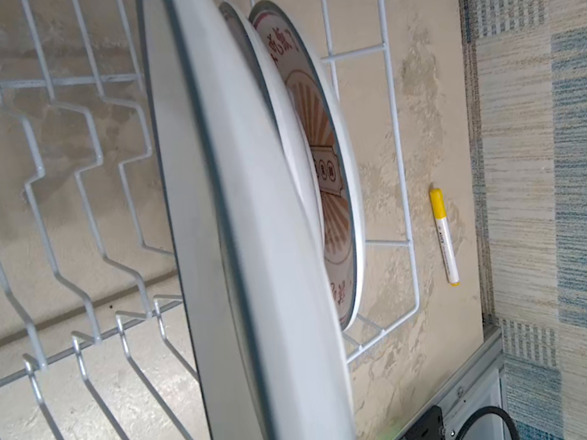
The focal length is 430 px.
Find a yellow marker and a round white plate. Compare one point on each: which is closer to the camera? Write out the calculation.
Yellow marker: pixel (435, 193), depth ~ 56.8 cm
Round white plate: pixel (259, 310), depth ~ 6.2 cm
Depths: 6.2 < 56.8
Closer to the camera: round white plate
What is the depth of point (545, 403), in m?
0.745
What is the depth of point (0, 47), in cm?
24.7
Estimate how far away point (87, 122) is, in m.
0.282
